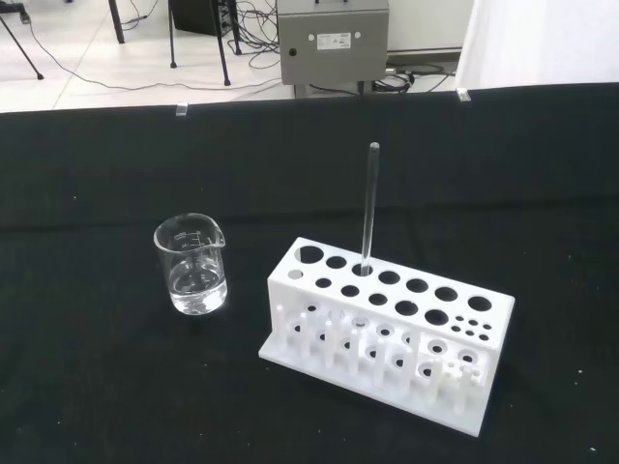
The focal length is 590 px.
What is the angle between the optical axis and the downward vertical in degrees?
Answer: About 50°.
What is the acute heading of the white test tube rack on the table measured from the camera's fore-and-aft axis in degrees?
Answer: About 63°.
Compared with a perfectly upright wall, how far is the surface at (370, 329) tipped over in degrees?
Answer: About 15°.
